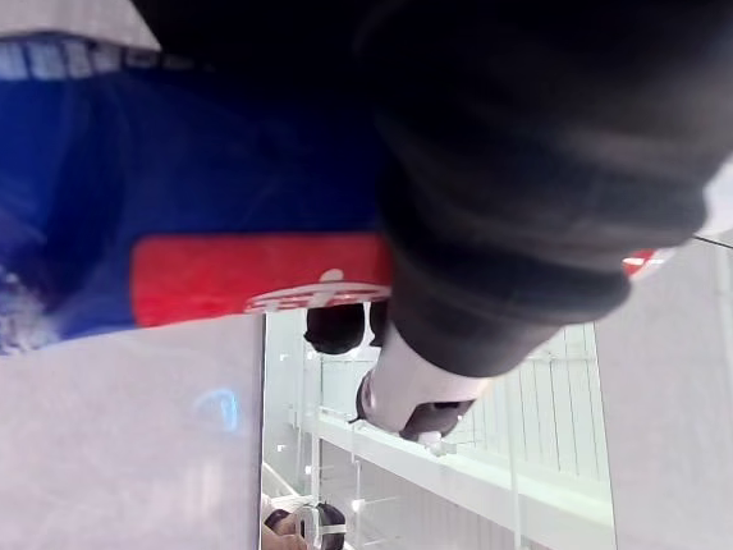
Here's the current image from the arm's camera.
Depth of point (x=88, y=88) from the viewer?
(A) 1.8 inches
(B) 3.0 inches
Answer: (B) 3.0 inches
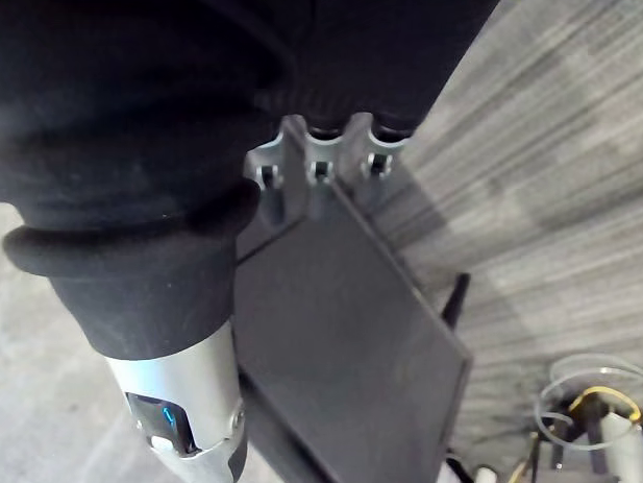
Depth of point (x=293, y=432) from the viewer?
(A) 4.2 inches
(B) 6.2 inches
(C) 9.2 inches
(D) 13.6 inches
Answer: (D) 13.6 inches
